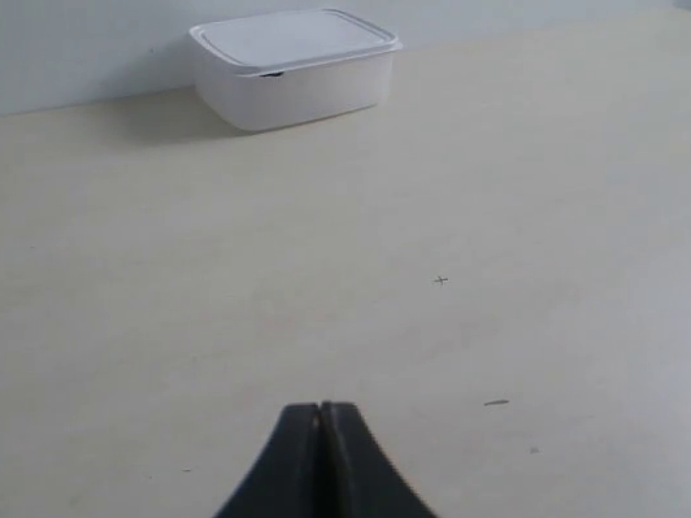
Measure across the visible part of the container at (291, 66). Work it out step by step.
Real span: about 19.5 cm
Opposite edges: (196, 83), (395, 53)
Span in pixels = sqrt((395 - 196)^2 + (83 - 53)^2) = 201 px
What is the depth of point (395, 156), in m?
0.562
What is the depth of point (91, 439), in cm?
31.8
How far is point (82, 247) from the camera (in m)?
0.444
